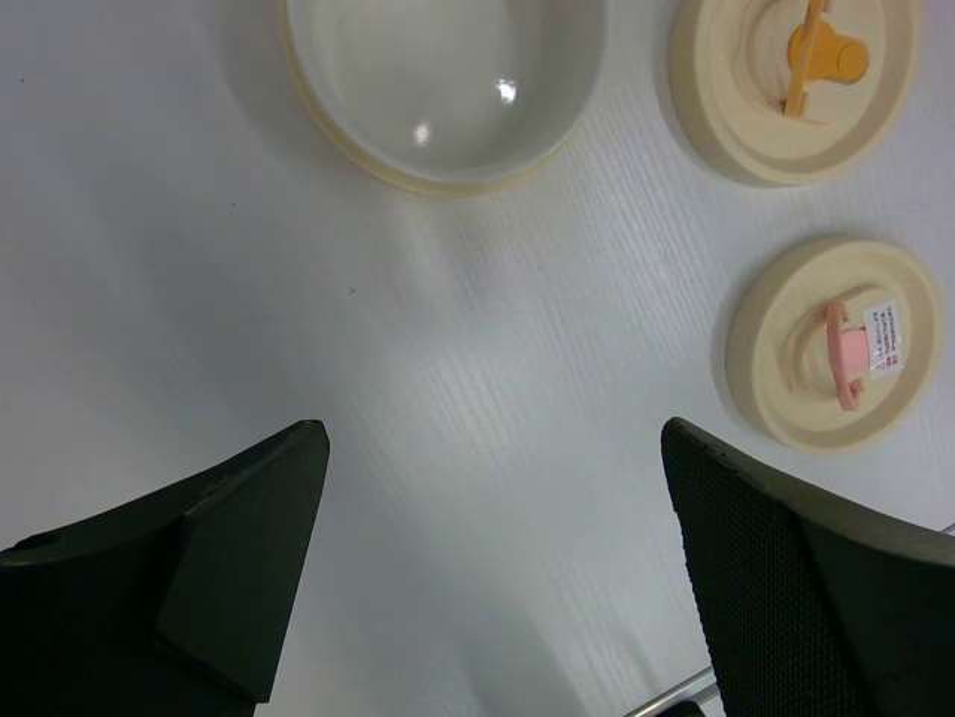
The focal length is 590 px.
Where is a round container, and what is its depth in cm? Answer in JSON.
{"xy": [449, 96], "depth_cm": 24.0}
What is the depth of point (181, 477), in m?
0.26
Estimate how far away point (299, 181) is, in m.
0.24
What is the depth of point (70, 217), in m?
0.23
